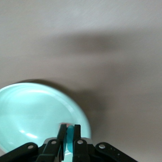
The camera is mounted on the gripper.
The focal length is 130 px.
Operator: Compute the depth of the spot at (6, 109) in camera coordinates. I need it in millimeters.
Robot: I'd estimate 244 millimeters.
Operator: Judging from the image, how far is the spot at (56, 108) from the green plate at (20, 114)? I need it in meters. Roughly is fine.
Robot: roughly 0.08 meters
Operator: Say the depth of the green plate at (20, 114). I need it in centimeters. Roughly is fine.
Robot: Depth: 25 centimeters.
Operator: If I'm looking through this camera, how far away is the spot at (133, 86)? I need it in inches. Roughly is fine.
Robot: It's about 9 inches away.
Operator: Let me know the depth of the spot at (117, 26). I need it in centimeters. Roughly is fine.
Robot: 19 centimeters, roughly.
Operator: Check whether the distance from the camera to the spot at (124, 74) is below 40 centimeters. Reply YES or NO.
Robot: YES
